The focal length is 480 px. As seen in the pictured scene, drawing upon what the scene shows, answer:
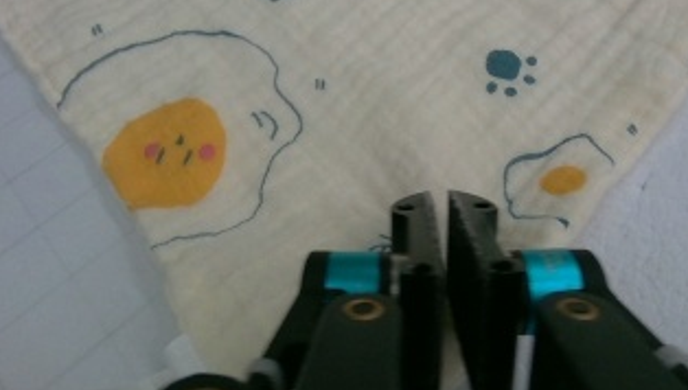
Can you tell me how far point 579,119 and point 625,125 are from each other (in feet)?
0.039

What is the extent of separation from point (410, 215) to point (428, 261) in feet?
0.051

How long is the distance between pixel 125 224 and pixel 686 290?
0.137 m

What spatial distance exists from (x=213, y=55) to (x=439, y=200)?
0.279ft

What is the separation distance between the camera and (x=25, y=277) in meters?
0.127

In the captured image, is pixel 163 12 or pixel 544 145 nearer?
pixel 544 145

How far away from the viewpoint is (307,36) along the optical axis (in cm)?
15.1

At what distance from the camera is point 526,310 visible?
0.239 feet

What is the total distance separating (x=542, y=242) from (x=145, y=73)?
0.126 m

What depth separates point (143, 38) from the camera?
16.2 cm

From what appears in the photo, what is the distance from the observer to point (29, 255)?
0.129 m

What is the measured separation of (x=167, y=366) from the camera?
4.32 inches

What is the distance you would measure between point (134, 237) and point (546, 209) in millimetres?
104

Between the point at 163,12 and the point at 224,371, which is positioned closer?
the point at 224,371

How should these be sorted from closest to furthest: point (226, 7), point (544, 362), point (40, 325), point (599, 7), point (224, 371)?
1. point (544, 362)
2. point (224, 371)
3. point (40, 325)
4. point (599, 7)
5. point (226, 7)

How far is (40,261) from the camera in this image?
12.8 centimetres

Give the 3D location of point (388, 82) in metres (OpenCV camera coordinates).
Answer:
(0.013, -0.032, 0.138)

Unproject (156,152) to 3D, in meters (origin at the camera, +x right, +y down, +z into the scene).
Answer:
(-0.052, -0.012, 0.139)

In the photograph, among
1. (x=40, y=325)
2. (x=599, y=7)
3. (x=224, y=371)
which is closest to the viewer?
(x=224, y=371)

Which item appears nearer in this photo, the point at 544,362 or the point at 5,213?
the point at 544,362

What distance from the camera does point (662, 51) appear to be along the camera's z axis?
0.129m

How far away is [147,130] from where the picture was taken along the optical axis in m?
0.143

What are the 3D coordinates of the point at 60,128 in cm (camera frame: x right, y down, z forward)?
(-8.3, -1.9, 14.9)
